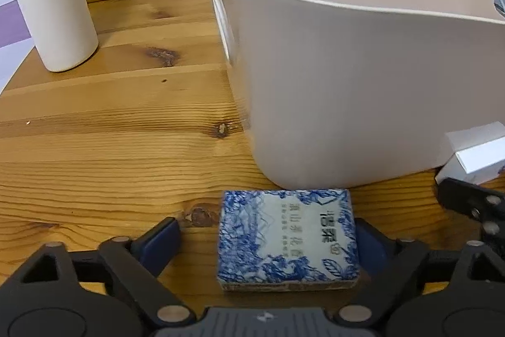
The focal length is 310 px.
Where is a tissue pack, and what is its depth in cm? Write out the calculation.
Location: (279, 240)
Edge pixels: (218, 241), (355, 239)
Size in pixels = sqrt((355 - 218)^2 + (241 - 239)^2) = 137 px
True size: about 6.0 cm
Distance = focal length * true size / size in pixels = 310 * 6.0 / 137 = 13.6 cm
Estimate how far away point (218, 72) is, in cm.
24.4
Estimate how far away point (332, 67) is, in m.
0.09
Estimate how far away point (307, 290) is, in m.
0.13
